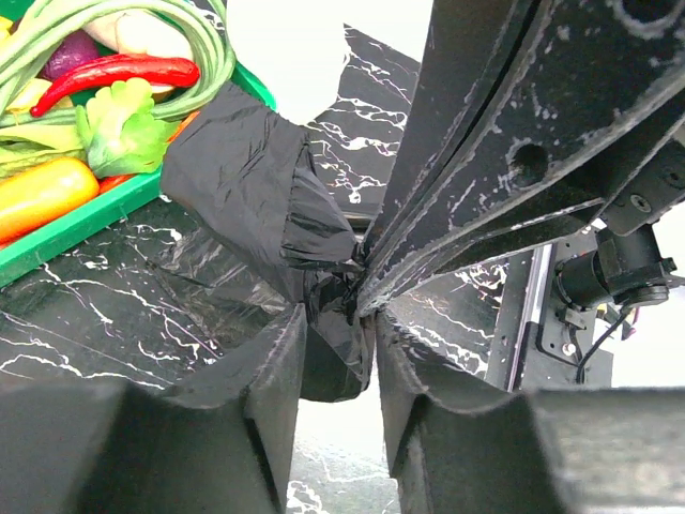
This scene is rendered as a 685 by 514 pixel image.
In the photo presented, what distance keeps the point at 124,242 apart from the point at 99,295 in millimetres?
56

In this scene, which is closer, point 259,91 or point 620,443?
point 620,443

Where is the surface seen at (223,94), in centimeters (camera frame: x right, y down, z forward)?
(-5.1, -6.9, 17.4)

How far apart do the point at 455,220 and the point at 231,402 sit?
0.203 ft

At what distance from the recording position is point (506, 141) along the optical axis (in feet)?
0.256

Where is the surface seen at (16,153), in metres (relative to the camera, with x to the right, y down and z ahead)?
(-0.275, -0.090, 0.347)

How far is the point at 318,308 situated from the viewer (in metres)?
0.145

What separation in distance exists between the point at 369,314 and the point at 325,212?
37 millimetres

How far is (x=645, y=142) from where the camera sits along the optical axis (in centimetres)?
8.0

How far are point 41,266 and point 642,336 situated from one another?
695 mm

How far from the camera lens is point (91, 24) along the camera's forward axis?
1.353 feet

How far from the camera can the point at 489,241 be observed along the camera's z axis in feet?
0.432

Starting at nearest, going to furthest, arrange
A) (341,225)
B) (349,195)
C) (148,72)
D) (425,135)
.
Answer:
1. (425,135)
2. (341,225)
3. (148,72)
4. (349,195)

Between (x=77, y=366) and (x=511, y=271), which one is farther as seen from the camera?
(x=511, y=271)

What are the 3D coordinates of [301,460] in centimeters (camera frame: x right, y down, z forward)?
(-4.0, 18.7, 38.7)

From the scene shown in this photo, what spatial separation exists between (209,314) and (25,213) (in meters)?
0.171

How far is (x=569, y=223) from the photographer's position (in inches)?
4.97

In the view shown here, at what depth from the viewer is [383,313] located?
13.5 centimetres

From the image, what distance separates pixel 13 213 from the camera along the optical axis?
321 mm

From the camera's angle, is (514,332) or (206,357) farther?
(514,332)

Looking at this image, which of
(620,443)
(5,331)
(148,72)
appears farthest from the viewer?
(148,72)

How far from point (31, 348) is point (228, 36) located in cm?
34.2

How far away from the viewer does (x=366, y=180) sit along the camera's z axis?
19.90 inches
